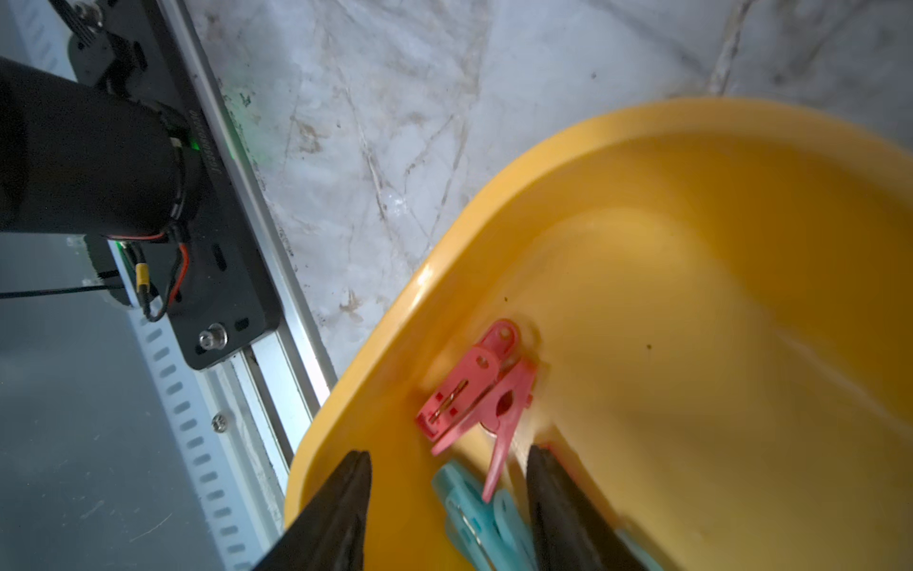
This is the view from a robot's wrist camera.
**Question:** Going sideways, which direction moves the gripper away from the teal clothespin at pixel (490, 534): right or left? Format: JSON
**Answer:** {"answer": "left"}

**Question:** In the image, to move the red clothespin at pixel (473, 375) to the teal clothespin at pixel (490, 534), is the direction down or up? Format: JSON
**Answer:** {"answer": "down"}

